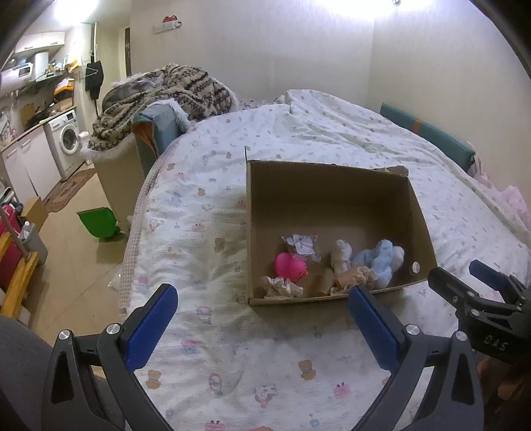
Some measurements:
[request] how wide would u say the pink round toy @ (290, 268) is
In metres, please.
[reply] roughly 0.030 metres
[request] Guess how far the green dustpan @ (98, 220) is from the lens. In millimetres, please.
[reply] It's roughly 832 millimetres from the lens.
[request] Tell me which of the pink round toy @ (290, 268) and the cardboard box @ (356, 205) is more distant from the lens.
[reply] The cardboard box is farther.
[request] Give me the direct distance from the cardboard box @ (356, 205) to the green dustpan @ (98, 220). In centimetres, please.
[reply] That's roughly 115.6 centimetres.
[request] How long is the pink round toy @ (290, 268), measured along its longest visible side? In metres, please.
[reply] Maybe 0.050 metres.
